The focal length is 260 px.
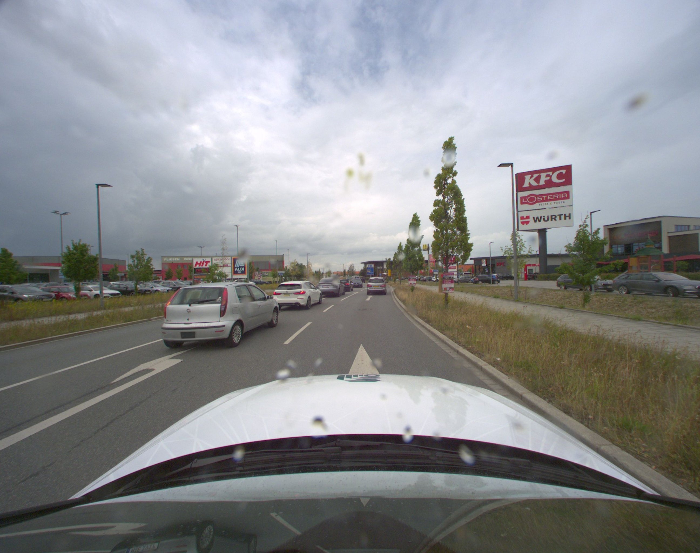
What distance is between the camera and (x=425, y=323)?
8.19 metres

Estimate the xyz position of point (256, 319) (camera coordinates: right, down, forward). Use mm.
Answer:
(-2612, 1179, 6981)

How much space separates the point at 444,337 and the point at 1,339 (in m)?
12.0

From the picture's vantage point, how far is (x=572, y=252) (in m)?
15.0

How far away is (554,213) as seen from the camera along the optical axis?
4540 centimetres

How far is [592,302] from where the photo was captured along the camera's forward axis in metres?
17.7

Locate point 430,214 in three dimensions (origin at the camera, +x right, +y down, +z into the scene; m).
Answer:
(3.30, -2.62, 11.45)

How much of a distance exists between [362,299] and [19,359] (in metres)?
15.3

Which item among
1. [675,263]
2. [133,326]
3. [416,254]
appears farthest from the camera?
[675,263]

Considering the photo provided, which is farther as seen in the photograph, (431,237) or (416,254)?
(416,254)

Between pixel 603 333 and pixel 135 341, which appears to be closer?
pixel 603 333

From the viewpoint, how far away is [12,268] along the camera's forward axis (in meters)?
31.5

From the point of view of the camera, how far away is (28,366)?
522 cm

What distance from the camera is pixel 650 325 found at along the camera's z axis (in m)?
6.66

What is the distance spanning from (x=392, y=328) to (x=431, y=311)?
2630 millimetres

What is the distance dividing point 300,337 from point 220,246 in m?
26.7

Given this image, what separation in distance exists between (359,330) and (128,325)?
9264 millimetres

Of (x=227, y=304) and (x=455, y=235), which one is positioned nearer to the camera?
(x=227, y=304)

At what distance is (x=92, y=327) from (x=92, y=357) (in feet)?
17.5

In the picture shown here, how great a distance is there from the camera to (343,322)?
9.09 meters

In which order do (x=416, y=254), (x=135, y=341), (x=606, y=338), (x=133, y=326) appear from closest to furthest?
1. (x=606, y=338)
2. (x=135, y=341)
3. (x=133, y=326)
4. (x=416, y=254)

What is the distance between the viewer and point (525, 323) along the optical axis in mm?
7199

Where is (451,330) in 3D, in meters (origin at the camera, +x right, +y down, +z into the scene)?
(2.55, 1.44, 6.89)
